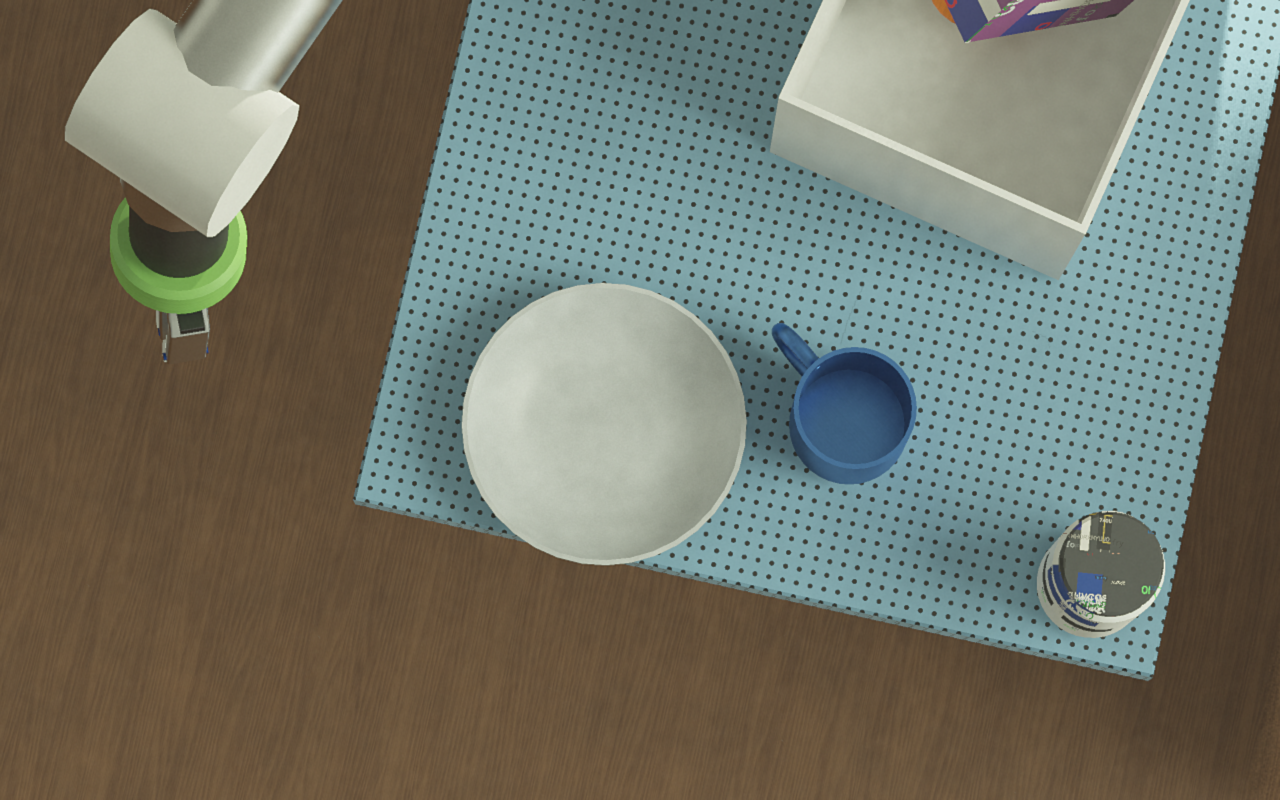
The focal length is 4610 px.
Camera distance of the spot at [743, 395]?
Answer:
2.90 m
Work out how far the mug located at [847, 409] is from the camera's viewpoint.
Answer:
2.89 m
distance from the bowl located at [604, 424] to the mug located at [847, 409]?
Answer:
0.15 m
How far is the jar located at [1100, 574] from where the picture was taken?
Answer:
2.75 m
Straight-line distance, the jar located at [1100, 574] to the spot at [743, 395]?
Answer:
0.28 m
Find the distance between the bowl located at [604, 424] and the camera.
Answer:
2.89 m
